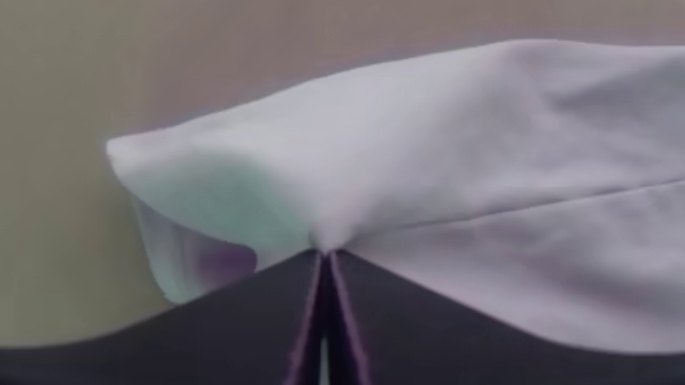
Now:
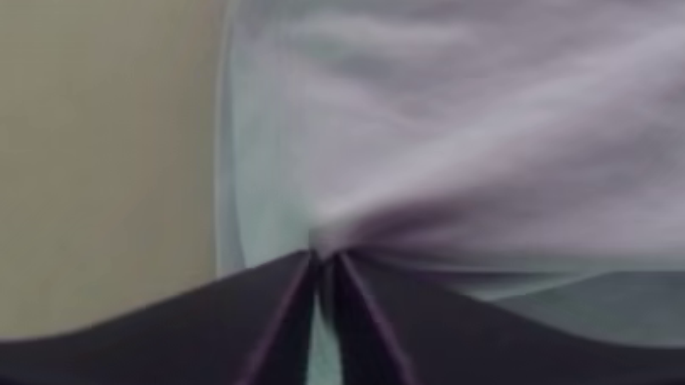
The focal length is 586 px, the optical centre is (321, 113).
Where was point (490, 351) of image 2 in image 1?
on the gripper
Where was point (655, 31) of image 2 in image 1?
out of view
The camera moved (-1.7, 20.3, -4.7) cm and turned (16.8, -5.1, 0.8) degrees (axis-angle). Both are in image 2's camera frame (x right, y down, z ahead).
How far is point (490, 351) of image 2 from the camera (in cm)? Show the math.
Same point in image 1: it moves with the camera, so can't triangulate
Depth by eye ≈ 5.4 cm
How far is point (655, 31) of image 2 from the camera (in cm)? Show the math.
Same point in image 1: out of view, so can't triangulate
Depth by eye ≈ 14.4 cm
